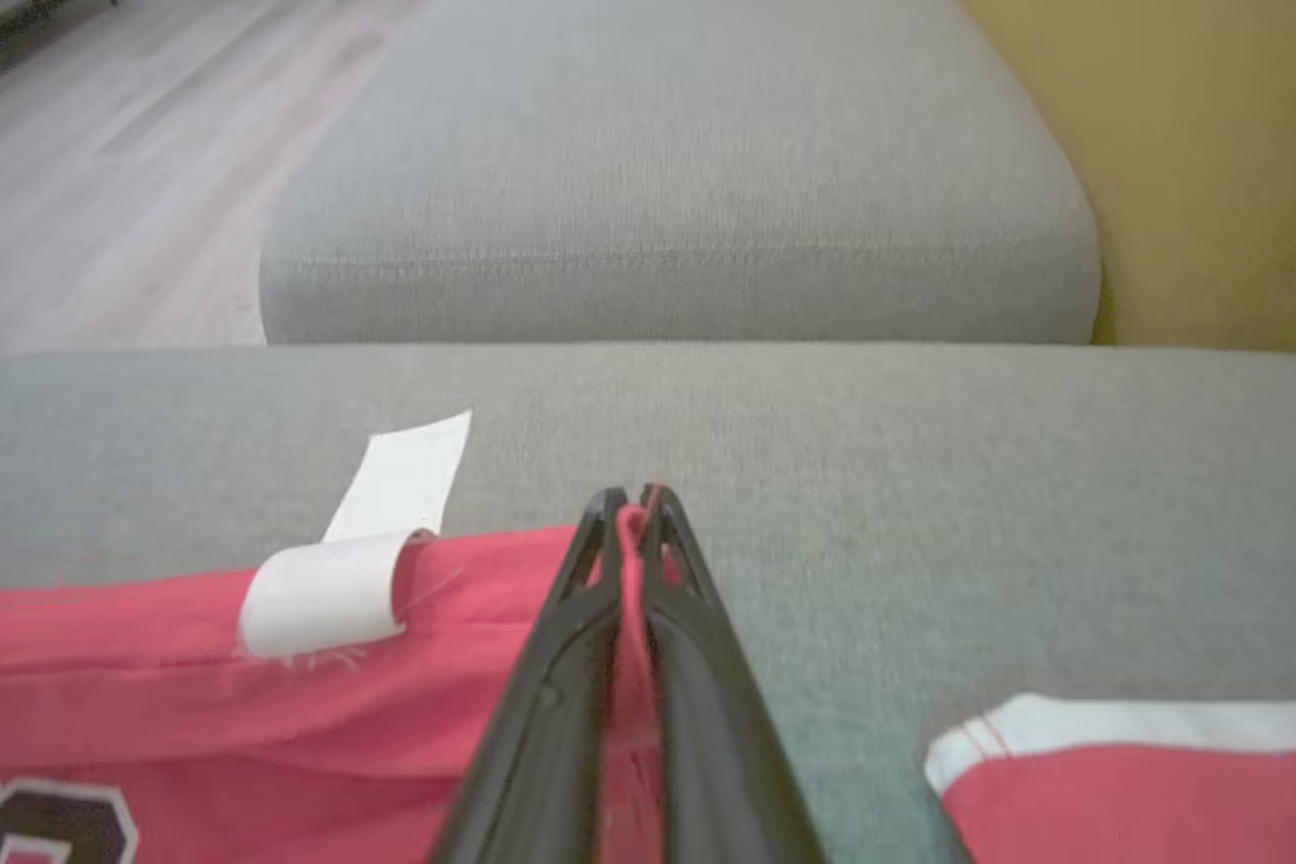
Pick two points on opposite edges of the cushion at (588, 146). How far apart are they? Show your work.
True size ≈ 49.8 cm
Opposite edges: (318, 147), (1056, 146)
Size in pixels = √((1056 − 318)² + (147 − 146)²) = 738 px
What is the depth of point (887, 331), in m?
0.363
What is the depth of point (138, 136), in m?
1.354
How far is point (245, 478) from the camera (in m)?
0.221
